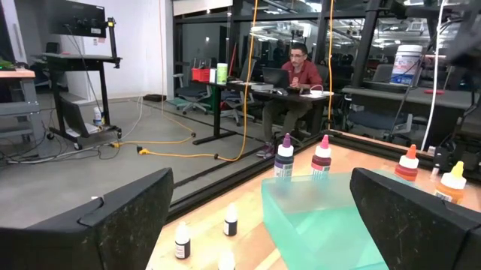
Is the gripper to the left of the bottles at pixel 283,157 in the image? Return a boolean. Answer: true
Is the bottles at pixel 283,157 still farther away than 6 inches along the line the tool tip is pointing? Return a boolean. Answer: true
